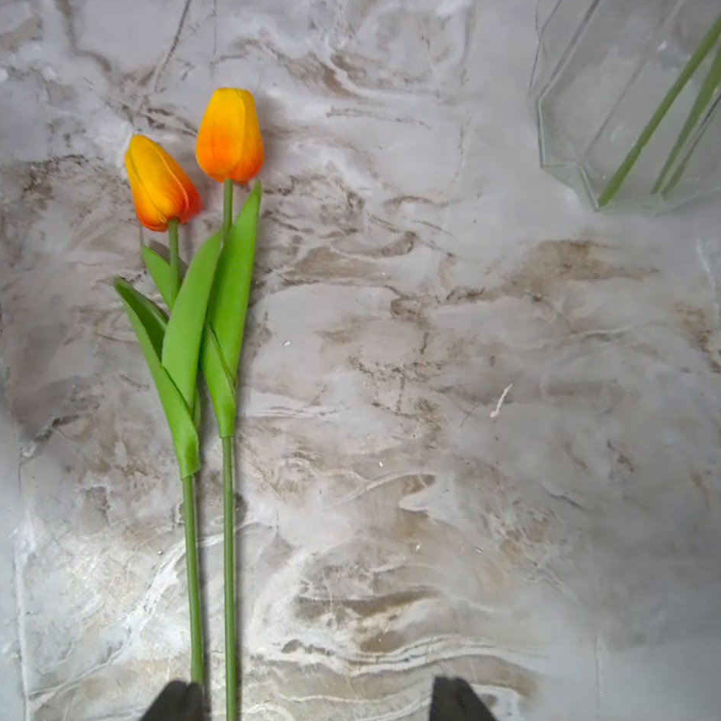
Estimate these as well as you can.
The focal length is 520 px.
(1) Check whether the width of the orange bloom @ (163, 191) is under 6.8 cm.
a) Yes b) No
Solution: a
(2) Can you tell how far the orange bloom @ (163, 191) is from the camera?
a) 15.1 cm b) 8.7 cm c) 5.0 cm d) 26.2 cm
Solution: d
